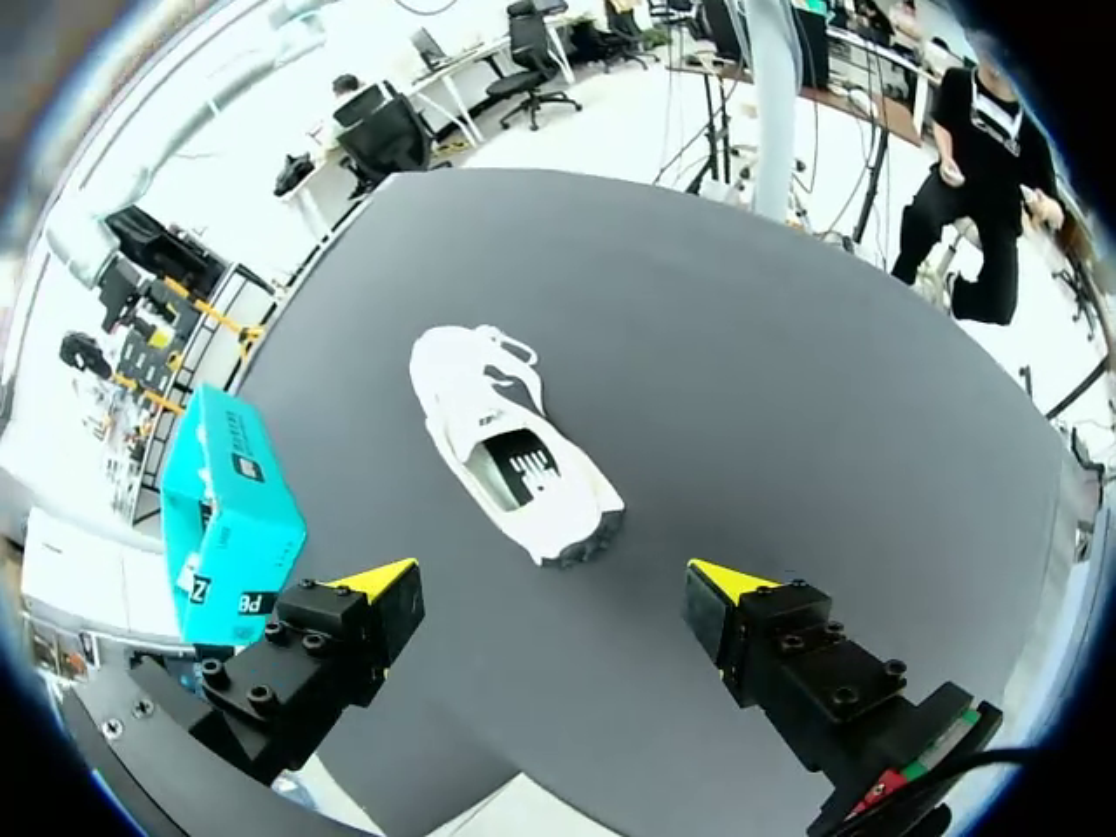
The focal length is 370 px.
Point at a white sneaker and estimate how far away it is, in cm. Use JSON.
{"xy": [532, 480], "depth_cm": 30.2}
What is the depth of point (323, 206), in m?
2.142
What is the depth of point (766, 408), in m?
0.295
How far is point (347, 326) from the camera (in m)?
0.552
